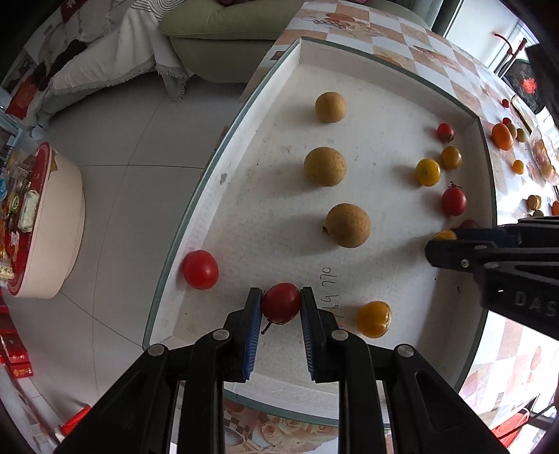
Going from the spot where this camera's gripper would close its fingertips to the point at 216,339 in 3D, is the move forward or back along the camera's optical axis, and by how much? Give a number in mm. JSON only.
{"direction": "back", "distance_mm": 61}

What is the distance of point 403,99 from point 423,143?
6.1 cm

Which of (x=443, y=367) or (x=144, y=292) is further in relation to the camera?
(x=144, y=292)

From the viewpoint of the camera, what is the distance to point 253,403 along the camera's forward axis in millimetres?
91

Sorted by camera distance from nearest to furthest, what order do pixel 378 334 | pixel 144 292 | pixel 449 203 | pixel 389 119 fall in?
1. pixel 378 334
2. pixel 449 203
3. pixel 389 119
4. pixel 144 292

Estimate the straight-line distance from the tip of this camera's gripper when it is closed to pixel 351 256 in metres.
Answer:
0.050

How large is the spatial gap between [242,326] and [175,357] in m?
0.030

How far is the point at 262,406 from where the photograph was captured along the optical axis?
90 millimetres

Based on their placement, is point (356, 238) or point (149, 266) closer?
point (356, 238)

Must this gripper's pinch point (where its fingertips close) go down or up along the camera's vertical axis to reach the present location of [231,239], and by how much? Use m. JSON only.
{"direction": "up", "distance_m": 0.034}

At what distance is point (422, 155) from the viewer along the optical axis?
0.489 feet

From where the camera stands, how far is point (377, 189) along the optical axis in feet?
0.465

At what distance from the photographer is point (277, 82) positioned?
0.151 meters

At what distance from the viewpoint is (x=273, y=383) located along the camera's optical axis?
11.6cm

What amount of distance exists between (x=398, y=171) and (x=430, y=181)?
0.088 feet

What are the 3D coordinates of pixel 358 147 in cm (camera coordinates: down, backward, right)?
(-7.0, -14.9, 6.0)

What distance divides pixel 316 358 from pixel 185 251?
92mm

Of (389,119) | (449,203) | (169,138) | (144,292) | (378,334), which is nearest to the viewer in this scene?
(378,334)

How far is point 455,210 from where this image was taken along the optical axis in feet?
0.412

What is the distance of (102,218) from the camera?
0.747 meters

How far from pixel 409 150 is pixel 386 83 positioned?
86 millimetres

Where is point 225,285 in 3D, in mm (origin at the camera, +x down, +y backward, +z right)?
(30, -132, -36)

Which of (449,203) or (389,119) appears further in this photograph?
(389,119)

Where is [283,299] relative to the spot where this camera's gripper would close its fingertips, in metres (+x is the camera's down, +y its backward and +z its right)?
(-0.003, 0.022, 0.001)

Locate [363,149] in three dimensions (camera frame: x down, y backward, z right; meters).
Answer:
(-0.069, -0.149, 0.064)

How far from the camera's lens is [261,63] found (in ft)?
0.594

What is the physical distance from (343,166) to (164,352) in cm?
13.2
